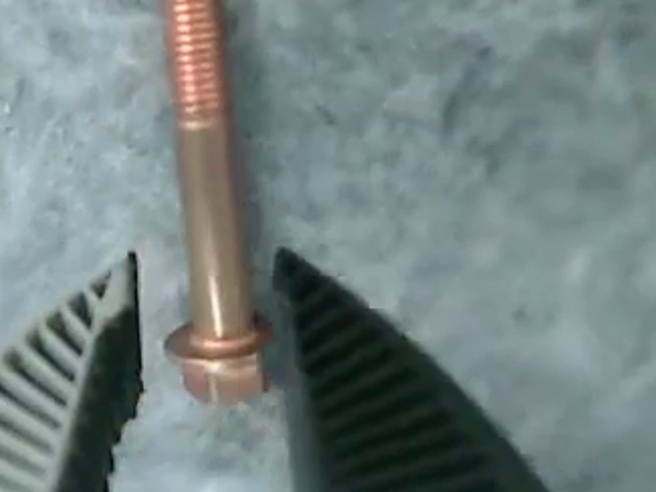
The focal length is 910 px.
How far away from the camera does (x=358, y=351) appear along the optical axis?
11.2 cm

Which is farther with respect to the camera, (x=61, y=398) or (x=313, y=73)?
(x=313, y=73)

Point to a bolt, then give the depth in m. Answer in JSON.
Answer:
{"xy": [206, 160], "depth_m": 0.136}

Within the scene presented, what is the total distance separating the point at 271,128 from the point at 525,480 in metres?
0.070

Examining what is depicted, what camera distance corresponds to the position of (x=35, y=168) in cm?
14.2

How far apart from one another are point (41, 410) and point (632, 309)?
98 millimetres

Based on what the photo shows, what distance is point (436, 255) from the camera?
15.1 centimetres

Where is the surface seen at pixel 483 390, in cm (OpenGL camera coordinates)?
(2.6, -2.4, -16.0)

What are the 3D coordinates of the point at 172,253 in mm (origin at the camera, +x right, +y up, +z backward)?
(-25, -1, -147)

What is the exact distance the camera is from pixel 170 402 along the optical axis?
15.7cm

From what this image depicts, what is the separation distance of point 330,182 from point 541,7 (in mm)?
42

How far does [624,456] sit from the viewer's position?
6.45 inches

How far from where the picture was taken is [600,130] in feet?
0.477

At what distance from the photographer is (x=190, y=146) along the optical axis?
5.35 inches

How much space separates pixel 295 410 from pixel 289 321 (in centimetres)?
1.6

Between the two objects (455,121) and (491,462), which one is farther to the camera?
(455,121)

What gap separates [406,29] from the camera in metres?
0.139

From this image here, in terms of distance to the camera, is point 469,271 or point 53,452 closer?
point 53,452
